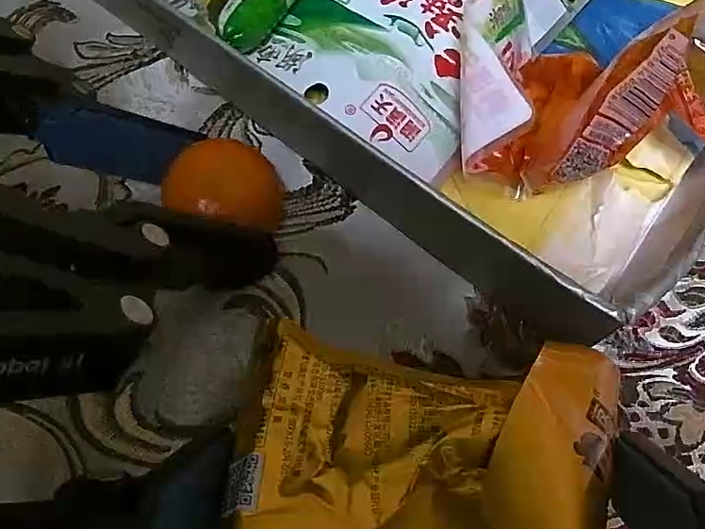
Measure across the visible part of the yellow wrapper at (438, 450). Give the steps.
Physical size ≈ 6.8 cm
Opposite edges: (240, 428), (607, 470)
Size in the image = √((607 - 240)² + (470 - 428)²) = 369 px
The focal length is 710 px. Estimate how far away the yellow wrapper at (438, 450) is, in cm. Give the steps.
Distance from the camera = focal length · physical size / size in the image = 710 · 6.8 / 369 = 13.1 cm
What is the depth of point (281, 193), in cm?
18.9
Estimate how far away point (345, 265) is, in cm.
20.5
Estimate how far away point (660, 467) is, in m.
0.111
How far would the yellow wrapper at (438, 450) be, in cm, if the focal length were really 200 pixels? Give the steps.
Distance from the camera = focal length · physical size / size in the image = 200 · 6.8 / 369 = 3.7 cm
